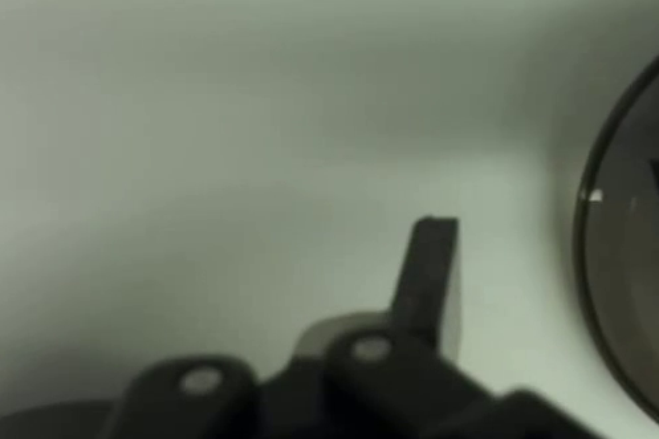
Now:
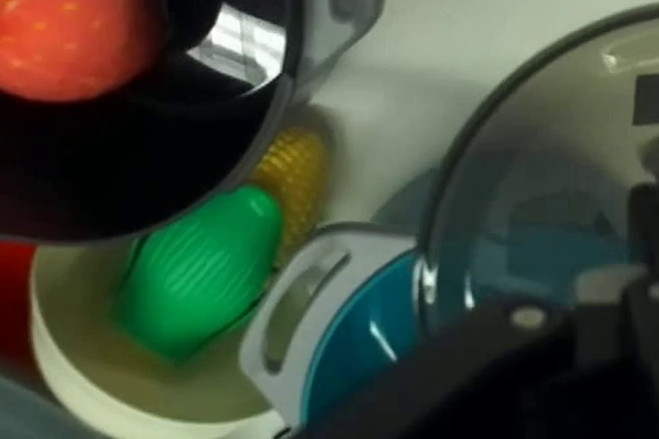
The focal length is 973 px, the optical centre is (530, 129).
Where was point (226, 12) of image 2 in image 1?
out of view
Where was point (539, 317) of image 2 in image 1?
on the gripper
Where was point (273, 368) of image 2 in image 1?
out of view
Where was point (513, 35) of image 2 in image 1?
out of view
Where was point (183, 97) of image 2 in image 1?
out of view
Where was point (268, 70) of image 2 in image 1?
out of view
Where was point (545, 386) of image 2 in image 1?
on the gripper
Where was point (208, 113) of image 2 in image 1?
out of view
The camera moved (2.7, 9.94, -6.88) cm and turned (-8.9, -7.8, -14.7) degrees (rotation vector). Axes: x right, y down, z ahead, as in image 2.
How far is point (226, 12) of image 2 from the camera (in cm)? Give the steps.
Match in image 1: out of view, so can't triangulate
Estimated depth: about 29.3 cm
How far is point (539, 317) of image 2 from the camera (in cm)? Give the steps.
Match in image 1: it moves with the camera, so can't triangulate
Estimated depth: about 12.0 cm
